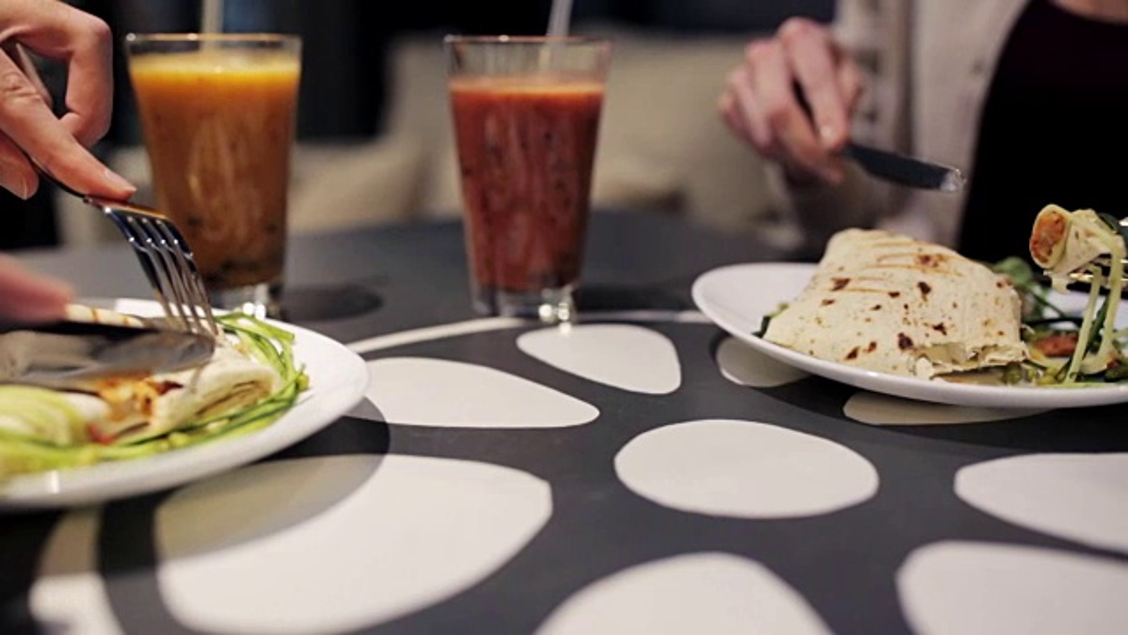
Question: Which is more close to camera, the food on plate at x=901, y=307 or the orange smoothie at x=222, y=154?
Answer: the food on plate

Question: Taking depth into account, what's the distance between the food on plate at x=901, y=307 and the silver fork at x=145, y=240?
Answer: about 34.8 cm

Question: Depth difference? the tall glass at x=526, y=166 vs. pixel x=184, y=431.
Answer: about 23.9 cm

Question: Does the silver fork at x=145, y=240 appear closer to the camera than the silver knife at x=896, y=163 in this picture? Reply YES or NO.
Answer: YES

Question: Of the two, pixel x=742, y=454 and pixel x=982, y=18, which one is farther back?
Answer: pixel x=982, y=18

